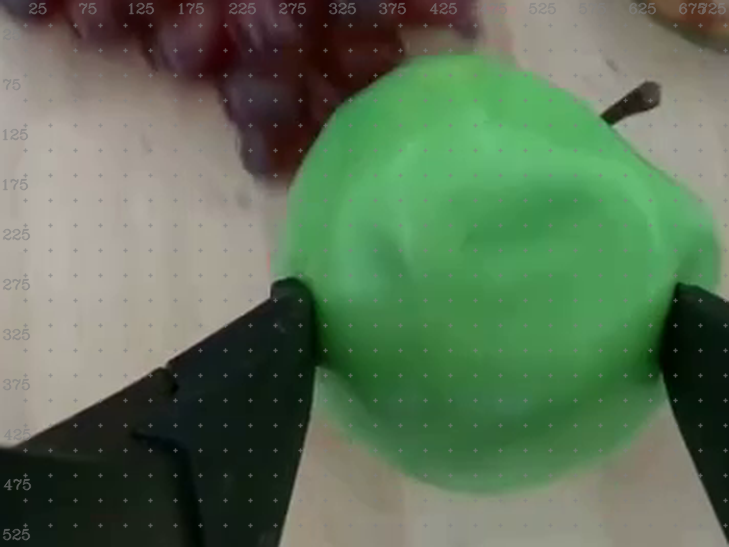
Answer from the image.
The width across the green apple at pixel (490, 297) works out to 6.9 cm.
